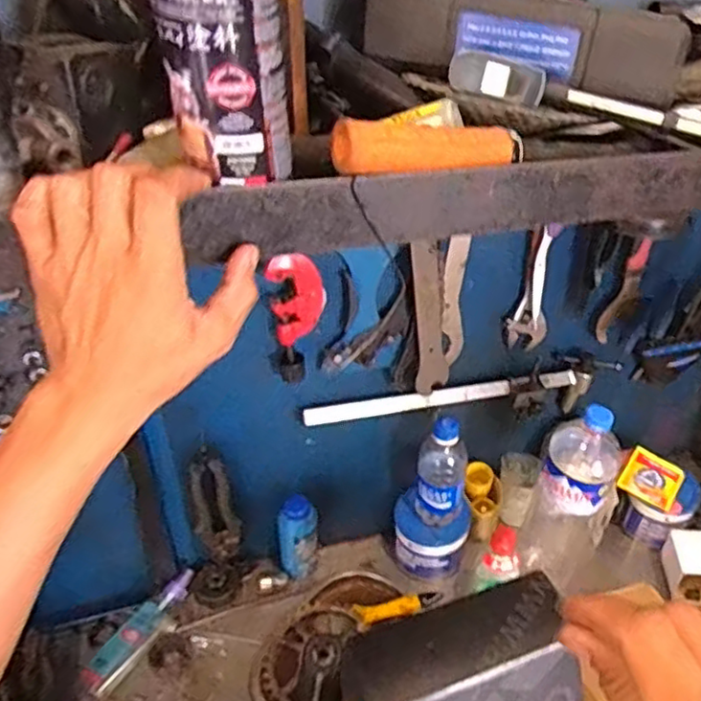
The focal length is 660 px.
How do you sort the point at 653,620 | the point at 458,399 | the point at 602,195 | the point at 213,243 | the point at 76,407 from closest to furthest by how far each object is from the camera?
1. the point at 653,620
2. the point at 76,407
3. the point at 213,243
4. the point at 602,195
5. the point at 458,399

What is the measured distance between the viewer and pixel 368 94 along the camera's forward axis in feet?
1.836

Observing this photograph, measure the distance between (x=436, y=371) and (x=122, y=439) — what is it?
1.508ft

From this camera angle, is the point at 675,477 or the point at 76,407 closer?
the point at 76,407

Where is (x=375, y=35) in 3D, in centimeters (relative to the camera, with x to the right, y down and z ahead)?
(2.5, -26.2, 56.1)

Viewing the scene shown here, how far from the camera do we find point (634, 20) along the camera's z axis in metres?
0.504

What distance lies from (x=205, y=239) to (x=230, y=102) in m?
0.084

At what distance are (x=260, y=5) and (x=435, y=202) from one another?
15.7 cm

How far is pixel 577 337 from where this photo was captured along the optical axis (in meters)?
0.852

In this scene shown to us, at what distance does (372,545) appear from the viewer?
94.9cm

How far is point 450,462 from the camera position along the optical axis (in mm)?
801

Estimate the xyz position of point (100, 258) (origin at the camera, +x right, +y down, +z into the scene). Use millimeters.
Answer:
(-130, -49, 379)

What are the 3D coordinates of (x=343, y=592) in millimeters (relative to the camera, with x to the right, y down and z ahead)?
(-4, 315, 856)

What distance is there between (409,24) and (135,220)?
1.022 feet

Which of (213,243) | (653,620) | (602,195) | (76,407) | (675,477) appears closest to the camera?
(653,620)

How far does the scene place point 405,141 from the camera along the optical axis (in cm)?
42.1

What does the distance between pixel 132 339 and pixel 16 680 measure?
1.948ft

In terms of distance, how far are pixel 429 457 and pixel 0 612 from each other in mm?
542

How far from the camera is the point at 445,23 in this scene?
54.0 centimetres

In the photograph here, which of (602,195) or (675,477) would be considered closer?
(602,195)

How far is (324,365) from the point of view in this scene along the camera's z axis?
2.500 feet

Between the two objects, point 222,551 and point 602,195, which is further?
point 222,551

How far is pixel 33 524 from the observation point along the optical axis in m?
0.373
